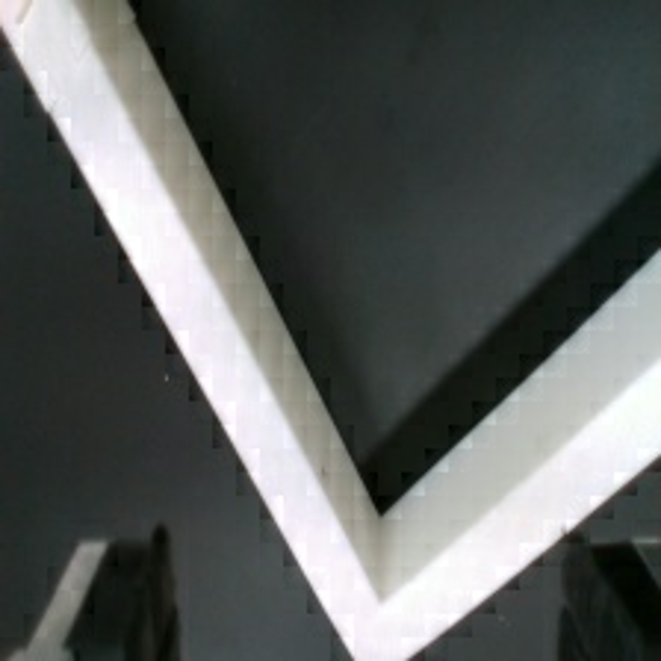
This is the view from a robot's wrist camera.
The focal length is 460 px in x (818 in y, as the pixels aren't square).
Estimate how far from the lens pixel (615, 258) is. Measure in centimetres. It's roughly 17.3 centimetres from the lens.
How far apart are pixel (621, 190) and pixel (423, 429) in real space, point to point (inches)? They're about 3.5 inches apart.
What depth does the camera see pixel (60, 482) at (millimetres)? The depth is 218 millimetres.
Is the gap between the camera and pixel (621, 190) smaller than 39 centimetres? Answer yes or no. yes
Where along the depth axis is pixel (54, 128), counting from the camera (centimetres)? Close to 17.7 centimetres.
